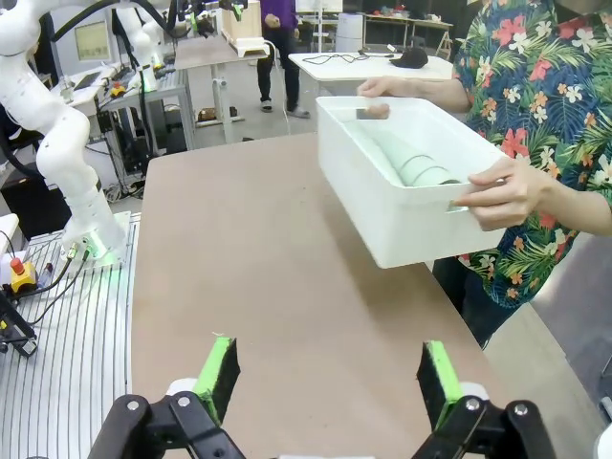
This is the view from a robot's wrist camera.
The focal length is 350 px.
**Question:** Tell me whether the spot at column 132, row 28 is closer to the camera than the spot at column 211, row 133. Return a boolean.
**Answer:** True

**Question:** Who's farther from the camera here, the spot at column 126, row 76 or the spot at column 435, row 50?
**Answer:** The spot at column 435, row 50

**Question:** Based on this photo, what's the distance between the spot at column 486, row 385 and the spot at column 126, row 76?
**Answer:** 9.2 ft

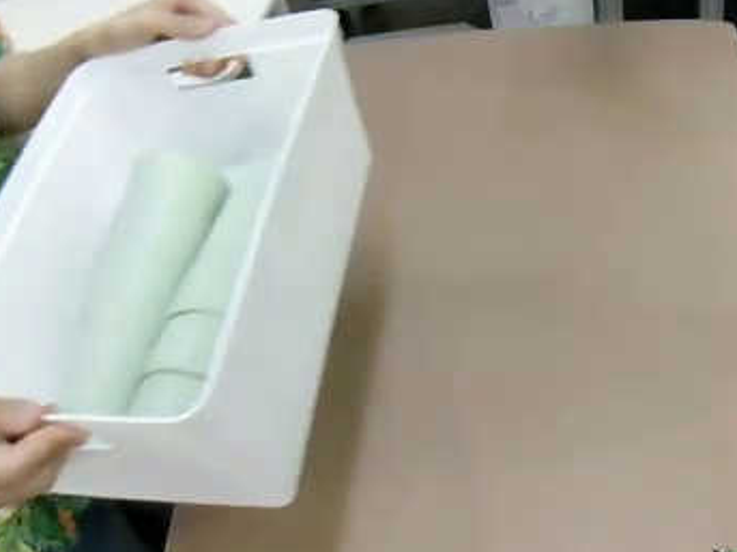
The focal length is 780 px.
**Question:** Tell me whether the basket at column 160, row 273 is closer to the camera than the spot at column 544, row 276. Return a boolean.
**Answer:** True

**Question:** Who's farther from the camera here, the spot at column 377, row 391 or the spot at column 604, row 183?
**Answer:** The spot at column 604, row 183

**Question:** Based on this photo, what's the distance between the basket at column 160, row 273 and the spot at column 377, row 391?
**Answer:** 0.8 ft

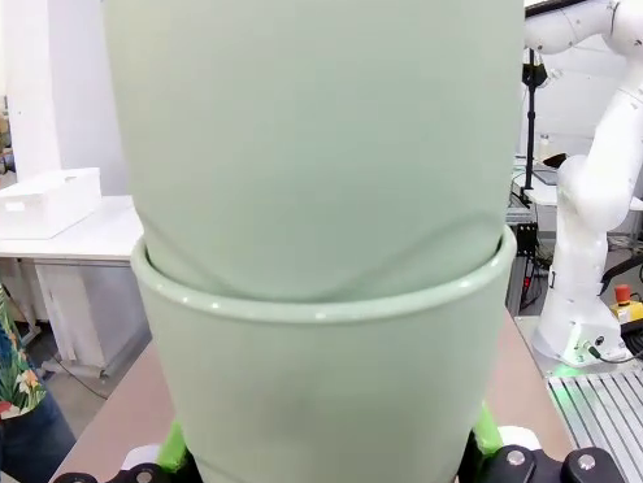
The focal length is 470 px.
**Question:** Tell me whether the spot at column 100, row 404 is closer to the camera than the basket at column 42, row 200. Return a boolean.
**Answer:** False

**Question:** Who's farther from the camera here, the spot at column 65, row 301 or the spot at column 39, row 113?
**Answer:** The spot at column 65, row 301

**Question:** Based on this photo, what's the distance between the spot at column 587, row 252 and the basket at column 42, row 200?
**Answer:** 4.6 ft

